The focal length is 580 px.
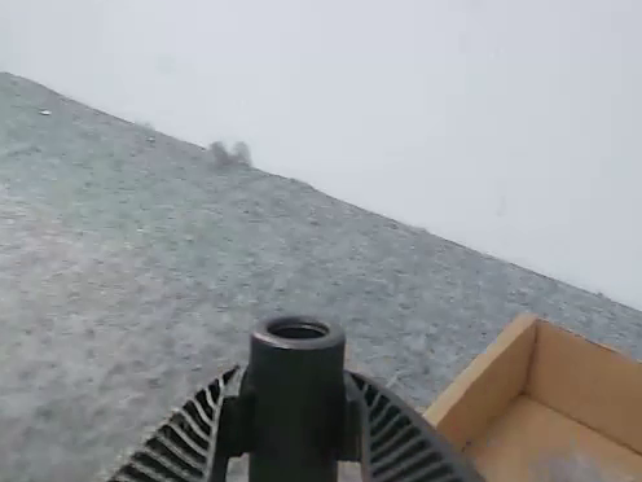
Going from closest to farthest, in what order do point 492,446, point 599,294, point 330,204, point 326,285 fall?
point 492,446 < point 326,285 < point 599,294 < point 330,204

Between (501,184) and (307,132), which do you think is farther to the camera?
(307,132)

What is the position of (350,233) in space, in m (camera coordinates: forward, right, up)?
(0.401, 0.020, 0.005)

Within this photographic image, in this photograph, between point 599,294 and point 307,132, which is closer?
point 599,294

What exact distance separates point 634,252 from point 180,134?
0.370m

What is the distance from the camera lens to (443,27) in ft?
1.226

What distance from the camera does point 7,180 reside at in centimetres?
39.8

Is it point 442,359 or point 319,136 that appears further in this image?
point 319,136

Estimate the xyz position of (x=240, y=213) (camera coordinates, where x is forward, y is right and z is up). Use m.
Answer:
(0.403, -0.056, 0.019)

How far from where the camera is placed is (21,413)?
21.5cm

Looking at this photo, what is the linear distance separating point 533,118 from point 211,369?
0.249m

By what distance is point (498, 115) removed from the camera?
0.374 metres

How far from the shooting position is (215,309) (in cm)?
29.5

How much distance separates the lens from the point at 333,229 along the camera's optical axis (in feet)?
1.316

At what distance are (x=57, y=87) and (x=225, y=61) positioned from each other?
214 millimetres

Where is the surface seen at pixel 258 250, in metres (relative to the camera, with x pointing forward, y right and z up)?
(0.358, -0.038, -0.006)

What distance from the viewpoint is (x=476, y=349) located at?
0.297 meters

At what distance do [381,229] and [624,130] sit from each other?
16.3 cm

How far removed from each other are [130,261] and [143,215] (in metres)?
0.059

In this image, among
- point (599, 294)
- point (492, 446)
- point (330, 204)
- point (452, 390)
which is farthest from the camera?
point (330, 204)

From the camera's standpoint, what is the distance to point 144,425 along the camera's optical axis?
218 mm

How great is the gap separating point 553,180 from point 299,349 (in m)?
0.310

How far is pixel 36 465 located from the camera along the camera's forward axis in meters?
0.196
